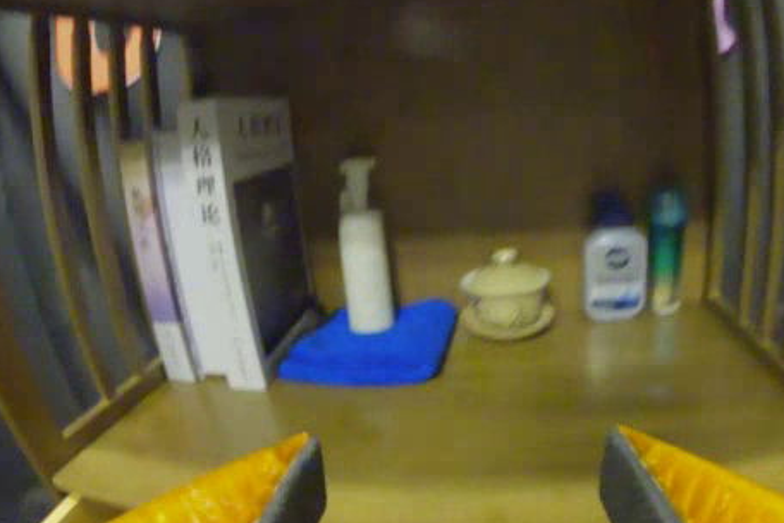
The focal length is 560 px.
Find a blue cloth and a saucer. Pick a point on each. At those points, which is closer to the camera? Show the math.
Blue cloth: at (343, 356), depth ≈ 44.2 cm
Saucer: at (489, 331), depth ≈ 49.5 cm
Depths: 44.2 < 49.5
Answer: blue cloth
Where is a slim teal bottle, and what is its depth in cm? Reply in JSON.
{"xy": [664, 215], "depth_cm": 50.6}
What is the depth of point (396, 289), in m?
0.569
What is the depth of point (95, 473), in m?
0.274
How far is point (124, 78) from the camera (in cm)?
39.3
